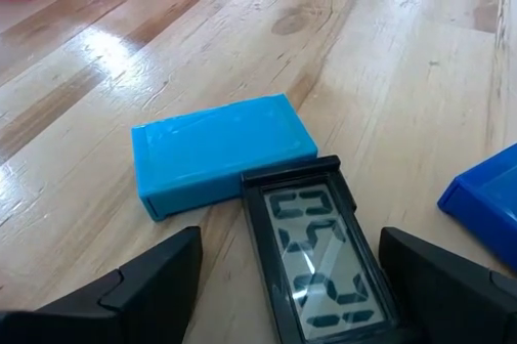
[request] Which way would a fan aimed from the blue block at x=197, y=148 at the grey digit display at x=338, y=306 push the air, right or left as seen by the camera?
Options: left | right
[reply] right
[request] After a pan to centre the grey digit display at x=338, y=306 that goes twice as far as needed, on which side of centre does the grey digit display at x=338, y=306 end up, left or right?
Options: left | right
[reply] left
